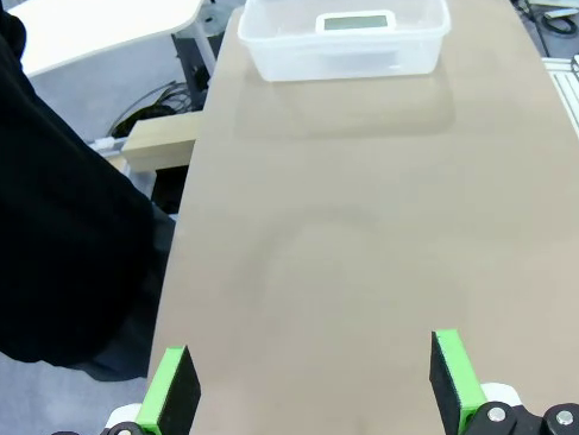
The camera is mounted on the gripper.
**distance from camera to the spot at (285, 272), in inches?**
Seen from the camera, the spot at (285, 272) lies at a depth of 20.5 inches.

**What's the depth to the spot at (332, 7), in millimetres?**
In camera coordinates, the spot at (332, 7) has a depth of 756 millimetres.

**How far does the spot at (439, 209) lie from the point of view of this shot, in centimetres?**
Along the camera's viewing axis, the spot at (439, 209) is 52.8 centimetres out.

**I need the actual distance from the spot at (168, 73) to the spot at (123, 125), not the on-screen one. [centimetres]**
As the crow flies, the spot at (168, 73) to the spot at (123, 125) is 43.0 centimetres.

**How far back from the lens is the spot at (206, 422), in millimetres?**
The spot at (206, 422) sits 438 millimetres from the camera.

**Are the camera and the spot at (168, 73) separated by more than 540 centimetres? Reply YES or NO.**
NO.

